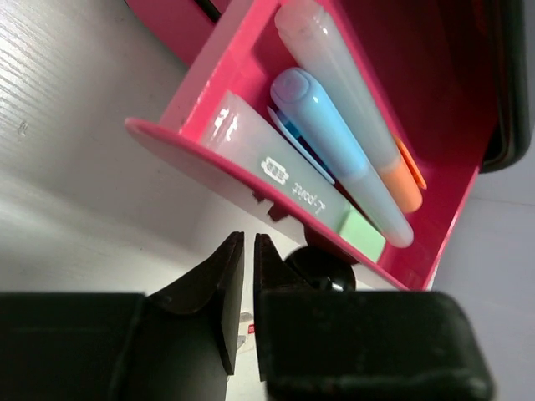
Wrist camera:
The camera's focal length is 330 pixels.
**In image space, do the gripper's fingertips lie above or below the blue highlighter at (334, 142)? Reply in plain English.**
In the shot, the gripper's fingertips are below the blue highlighter at (334, 142).

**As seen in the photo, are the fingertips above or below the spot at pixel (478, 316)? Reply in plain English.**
The fingertips appear above the spot at pixel (478, 316) in the photo.

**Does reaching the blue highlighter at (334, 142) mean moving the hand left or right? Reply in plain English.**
Measured against the claw, the blue highlighter at (334, 142) lies right.

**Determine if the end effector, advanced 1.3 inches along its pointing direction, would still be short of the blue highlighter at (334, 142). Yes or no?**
no

